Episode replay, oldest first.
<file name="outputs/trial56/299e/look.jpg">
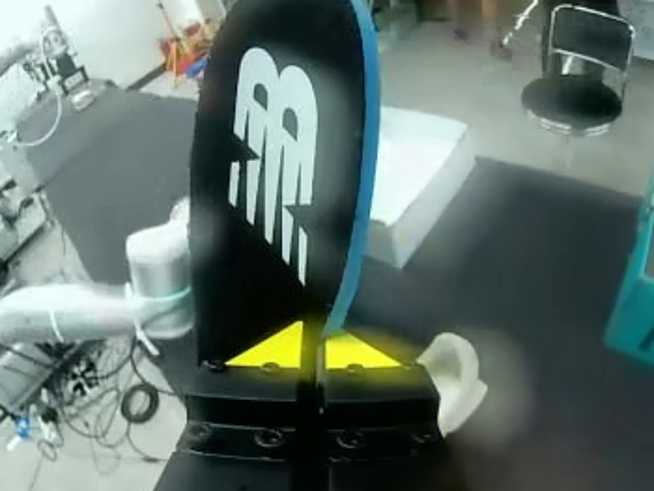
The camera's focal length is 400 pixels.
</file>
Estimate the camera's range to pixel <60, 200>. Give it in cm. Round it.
about 121 cm

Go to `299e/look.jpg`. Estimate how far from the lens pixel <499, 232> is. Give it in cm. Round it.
about 62 cm

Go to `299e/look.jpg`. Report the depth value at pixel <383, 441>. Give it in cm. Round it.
about 8 cm

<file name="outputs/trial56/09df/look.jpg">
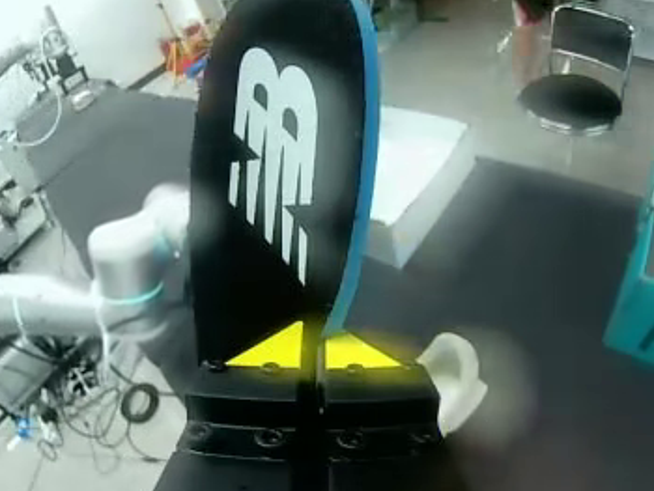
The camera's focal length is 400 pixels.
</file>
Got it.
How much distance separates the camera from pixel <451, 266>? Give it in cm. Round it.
about 61 cm

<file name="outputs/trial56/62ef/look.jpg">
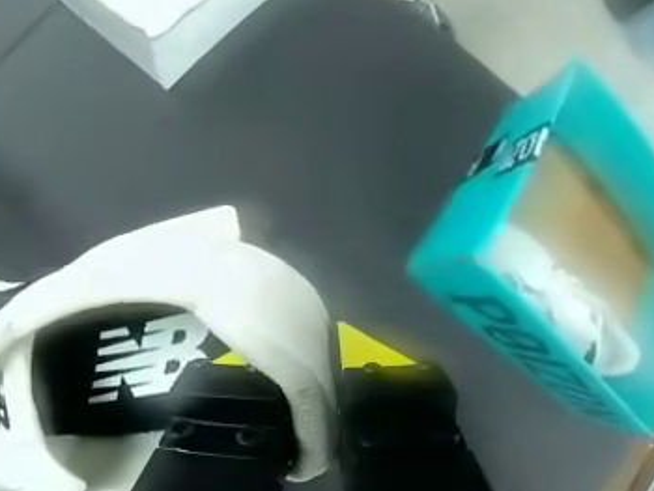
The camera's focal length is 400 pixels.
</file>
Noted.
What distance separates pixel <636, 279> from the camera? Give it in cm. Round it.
about 51 cm

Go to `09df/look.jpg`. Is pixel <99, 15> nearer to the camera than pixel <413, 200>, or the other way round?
pixel <413, 200>

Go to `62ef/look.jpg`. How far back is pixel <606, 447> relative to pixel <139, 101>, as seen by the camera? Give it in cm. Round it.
about 8 cm

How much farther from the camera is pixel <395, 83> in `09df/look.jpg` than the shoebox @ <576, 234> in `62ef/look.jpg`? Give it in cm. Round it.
212 cm

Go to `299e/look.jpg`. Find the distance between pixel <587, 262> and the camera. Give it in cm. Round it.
about 52 cm

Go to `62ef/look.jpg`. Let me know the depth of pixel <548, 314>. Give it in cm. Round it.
about 37 cm

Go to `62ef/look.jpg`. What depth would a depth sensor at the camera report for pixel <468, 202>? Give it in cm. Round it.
about 39 cm

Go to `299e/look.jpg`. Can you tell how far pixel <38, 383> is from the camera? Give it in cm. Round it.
about 151 cm

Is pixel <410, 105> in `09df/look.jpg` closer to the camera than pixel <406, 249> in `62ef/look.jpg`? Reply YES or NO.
NO

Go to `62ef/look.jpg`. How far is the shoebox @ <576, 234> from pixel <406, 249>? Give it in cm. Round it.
about 27 cm

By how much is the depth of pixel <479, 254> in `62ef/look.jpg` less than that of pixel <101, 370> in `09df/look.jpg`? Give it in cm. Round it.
128 cm

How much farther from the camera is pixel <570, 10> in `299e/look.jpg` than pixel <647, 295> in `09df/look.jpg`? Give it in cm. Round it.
69 cm

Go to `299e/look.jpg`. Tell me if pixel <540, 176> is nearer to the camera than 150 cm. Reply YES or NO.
YES

